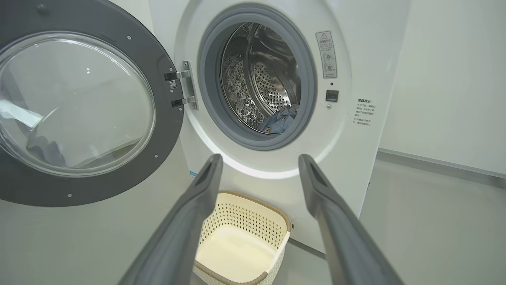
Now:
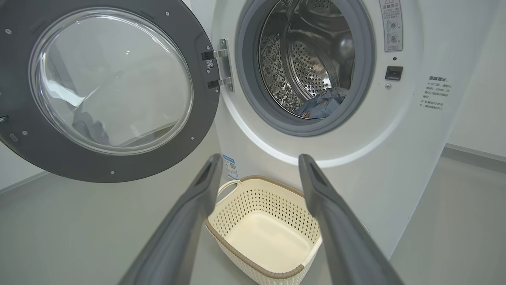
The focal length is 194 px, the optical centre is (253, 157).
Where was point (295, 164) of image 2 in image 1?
[258, 176]
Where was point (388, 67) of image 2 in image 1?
[327, 90]
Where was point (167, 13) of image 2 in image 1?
[128, 37]
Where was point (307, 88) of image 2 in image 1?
[270, 104]
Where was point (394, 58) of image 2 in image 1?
[331, 84]
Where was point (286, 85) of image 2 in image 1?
[250, 102]
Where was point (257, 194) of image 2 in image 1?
[224, 209]
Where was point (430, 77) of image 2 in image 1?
[358, 100]
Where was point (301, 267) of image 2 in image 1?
[265, 274]
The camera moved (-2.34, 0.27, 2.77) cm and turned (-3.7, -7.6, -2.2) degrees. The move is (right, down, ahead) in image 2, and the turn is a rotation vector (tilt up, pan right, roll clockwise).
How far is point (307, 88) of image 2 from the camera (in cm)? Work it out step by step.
Same point in image 1: (270, 104)
Lens distortion: small
Without the rotation = (270, 104) rotated by (3.7, 7.6, 2.2) degrees = (299, 90)
Shift in x = 299 - 307 = -8 px, too small to triangulate
Depth ≈ 64.4 cm
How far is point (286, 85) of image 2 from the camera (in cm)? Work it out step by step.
Same point in image 1: (250, 102)
Lens distortion: small
Without the rotation = (250, 102) rotated by (3.7, 7.6, 2.2) degrees = (278, 88)
Shift in x = 278 - 286 = -8 px, too small to triangulate
Depth ≈ 61.9 cm
